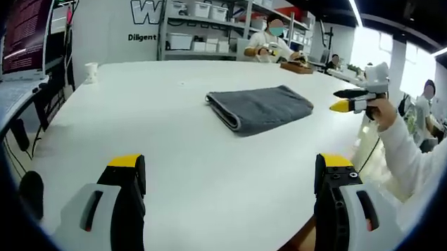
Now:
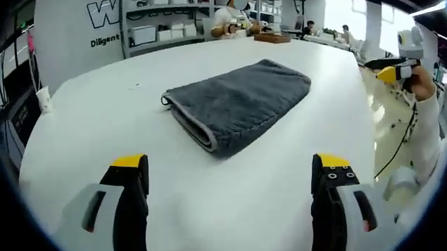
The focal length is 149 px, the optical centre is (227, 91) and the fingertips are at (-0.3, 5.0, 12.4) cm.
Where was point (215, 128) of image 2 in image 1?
[241, 117]
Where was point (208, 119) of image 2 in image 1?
[237, 112]
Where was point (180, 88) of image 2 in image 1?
[220, 92]
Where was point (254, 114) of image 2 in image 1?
[267, 117]
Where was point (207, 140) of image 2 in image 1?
[234, 123]
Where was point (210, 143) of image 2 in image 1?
[237, 125]
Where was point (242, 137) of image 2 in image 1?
[257, 126]
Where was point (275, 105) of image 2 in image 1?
[282, 116]
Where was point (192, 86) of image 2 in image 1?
[228, 93]
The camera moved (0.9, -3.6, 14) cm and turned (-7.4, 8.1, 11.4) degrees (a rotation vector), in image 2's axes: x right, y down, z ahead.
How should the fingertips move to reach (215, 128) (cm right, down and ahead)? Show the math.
Match in image 1: (241, 117)
Lens distortion: small
Corrected for the turn = (241, 117) rotated by (7.4, -8.1, -11.4) degrees = (223, 96)
Parallax in y = 96 - 128 = -32 px
Pixels from centre = 96 - 91 = 5 px
Depth = (focal length * move down - pixels from centre * move ahead) / parallax = (149 * (-3.6) - 5 * 14) / (-32) = (-536.4 - 70) / (-32) = -606.4 / (-32) = 18.9 cm
Right of the camera = (x - centre x) * depth / focal length = (215 - 227) * 18.9 / 149 = -1.5 cm
Down from the camera = (y - centre y) * depth / focal length = (128 - 91) * 18.9 / 149 = 4.7 cm
From the fingertips = (right, down, depth) - fingertips = (-1.5, 4.7, 18.9) - (-0.3, 5.0, 12.4) = (-1.2, -0.3, 6.5) cm
Between the fingers? no
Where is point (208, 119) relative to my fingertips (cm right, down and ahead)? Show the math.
Match in image 1: (237, 112)
Lens distortion: small
Corrected for the turn = (237, 112) rotated by (7.4, -8.1, -11.4) degrees = (218, 92)
Parallax in y = 92 - 119 = -27 px
Pixels from centre = 92 - 91 = 1 px
Depth = (focal length * move down - pixels from centre * move ahead) / parallax = (149 * (-3.6) - 1 * 14) / (-27) = (-536.4 - 14) / (-27) = -550.4 / (-27) = 20.4 cm
Right of the camera: about -2.8 cm
Down from the camera: about 4.0 cm
From the fingertips = (right, down, depth) - fingertips = (-2.8, 4.0, 20.4) - (-0.3, 5.0, 12.4) = (-2.5, -1.0, 8.0) cm
Between the fingers? no
